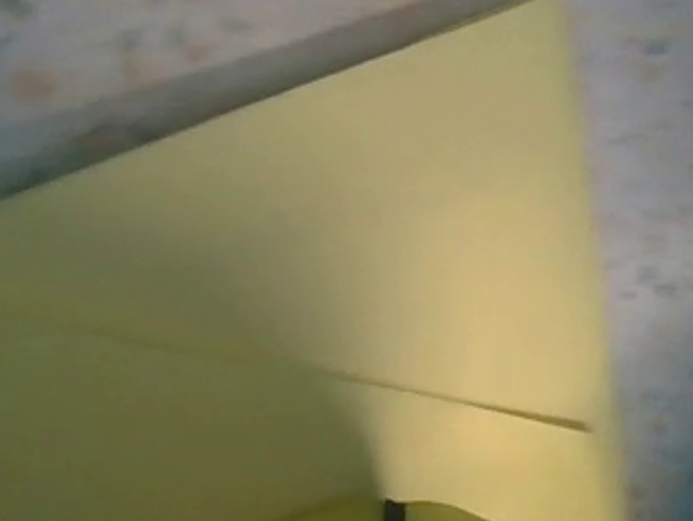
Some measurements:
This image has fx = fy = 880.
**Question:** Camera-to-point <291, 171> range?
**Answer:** About 8 centimetres.

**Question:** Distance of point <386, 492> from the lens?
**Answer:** It's roughly 10 centimetres from the lens.

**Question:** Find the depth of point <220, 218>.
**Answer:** 8 centimetres or so.

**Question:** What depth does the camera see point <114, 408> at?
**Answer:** The depth is 8 centimetres.

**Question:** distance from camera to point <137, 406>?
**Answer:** 8 centimetres from the camera.

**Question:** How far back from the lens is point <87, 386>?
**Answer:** Approximately 7 centimetres.

